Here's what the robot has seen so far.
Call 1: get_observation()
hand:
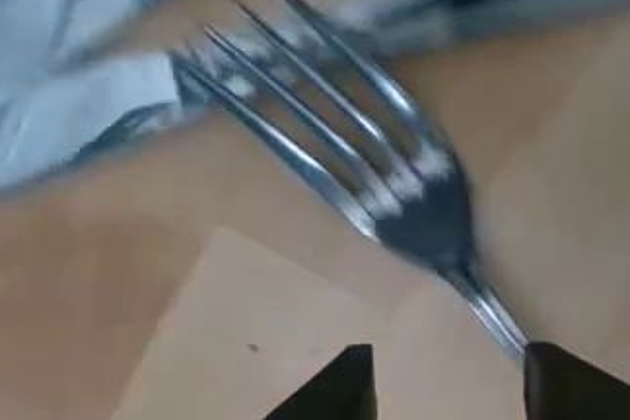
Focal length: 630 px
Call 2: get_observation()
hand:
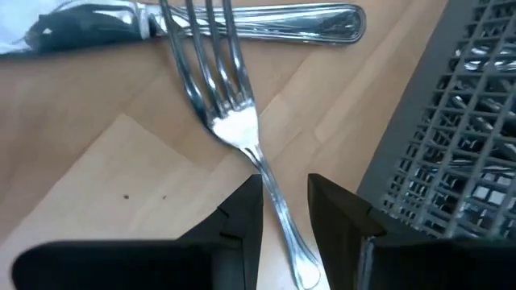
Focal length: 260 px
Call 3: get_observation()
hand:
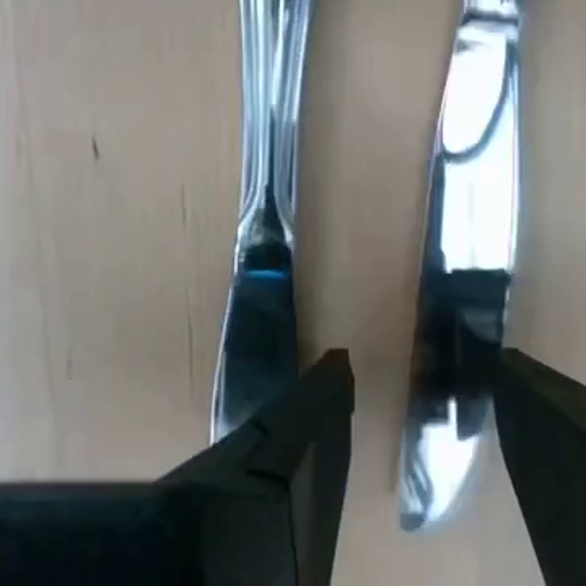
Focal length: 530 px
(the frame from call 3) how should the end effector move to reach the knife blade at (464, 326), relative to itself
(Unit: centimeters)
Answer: right: 1 / up: 1 / forward: 0
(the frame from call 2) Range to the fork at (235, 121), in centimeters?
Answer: 12
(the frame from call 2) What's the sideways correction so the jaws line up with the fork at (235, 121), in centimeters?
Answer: left: 2
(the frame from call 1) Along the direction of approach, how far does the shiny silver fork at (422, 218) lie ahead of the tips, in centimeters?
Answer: 4
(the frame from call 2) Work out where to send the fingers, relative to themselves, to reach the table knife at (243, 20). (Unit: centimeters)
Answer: left: 2 / up: 7 / forward: 3
